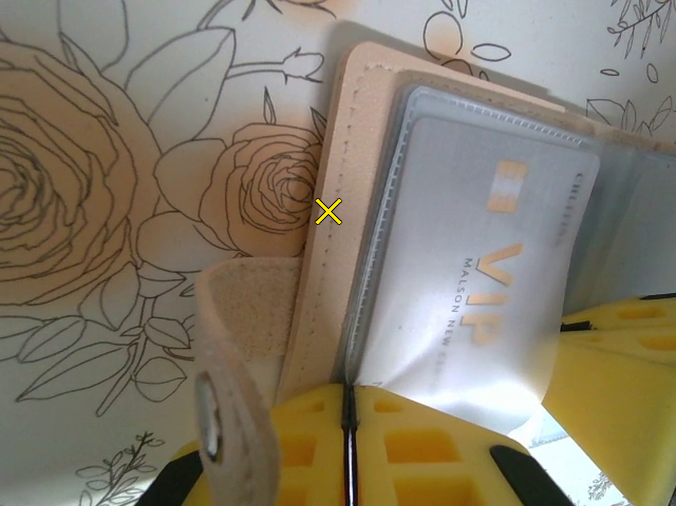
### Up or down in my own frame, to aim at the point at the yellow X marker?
Up, in the camera frame.

